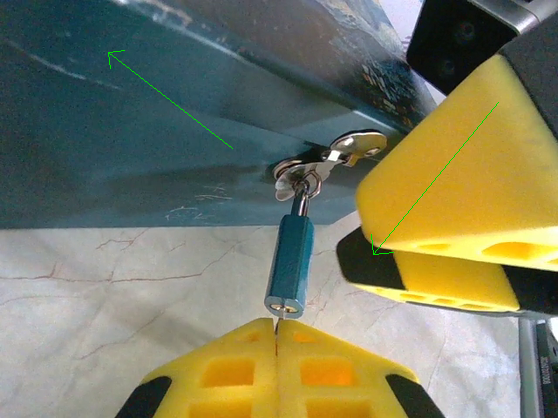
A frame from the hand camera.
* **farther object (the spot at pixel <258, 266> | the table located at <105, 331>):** The spot at pixel <258, 266>.
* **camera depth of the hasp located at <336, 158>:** 10 centimetres.
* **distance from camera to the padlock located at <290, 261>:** 9 centimetres.
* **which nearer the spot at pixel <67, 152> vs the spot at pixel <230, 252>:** The spot at pixel <67, 152>.
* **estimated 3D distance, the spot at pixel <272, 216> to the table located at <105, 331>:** 8 centimetres.
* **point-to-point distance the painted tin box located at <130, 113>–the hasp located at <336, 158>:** 6 centimetres.
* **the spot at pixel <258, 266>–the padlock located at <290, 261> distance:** 5 centimetres.
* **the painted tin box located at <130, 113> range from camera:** 6 centimetres.
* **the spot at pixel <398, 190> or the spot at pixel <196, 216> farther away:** The spot at pixel <196, 216>.
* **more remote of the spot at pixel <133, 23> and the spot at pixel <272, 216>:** The spot at pixel <272, 216>.
